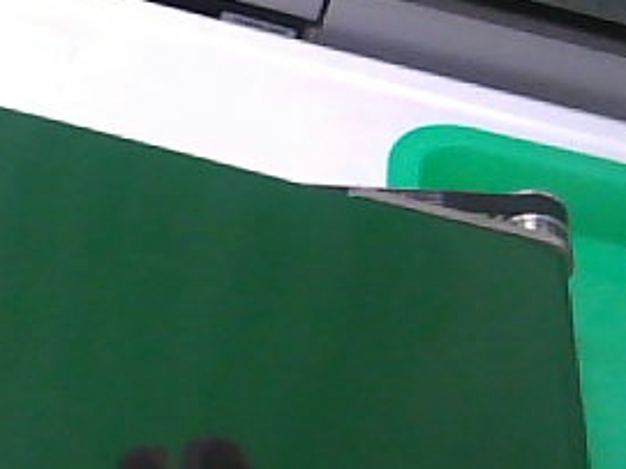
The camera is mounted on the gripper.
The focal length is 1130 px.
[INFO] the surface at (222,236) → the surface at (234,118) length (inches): 6.2
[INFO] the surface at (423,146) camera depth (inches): 18.6
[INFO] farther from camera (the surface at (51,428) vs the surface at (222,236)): surface at (222,236)
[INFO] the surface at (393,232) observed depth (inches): 14.9
